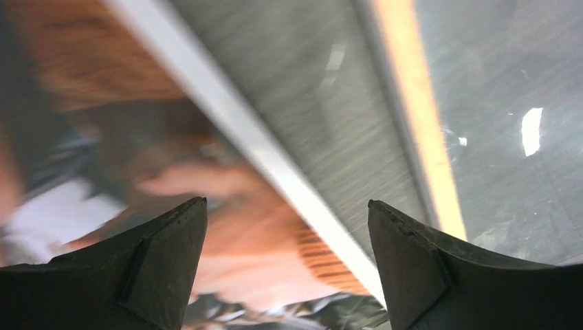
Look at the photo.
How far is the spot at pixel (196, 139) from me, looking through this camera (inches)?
~6.6 in.
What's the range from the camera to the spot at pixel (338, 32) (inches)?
~5.9 in.
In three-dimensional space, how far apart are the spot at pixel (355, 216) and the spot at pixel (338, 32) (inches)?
~5.0 in.
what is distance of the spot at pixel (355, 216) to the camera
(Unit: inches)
~8.5 in.
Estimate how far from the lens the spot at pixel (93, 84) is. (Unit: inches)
~5.7 in.
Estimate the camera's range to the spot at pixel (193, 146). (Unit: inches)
~6.7 in.
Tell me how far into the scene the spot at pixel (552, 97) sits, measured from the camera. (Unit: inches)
~7.4 in.
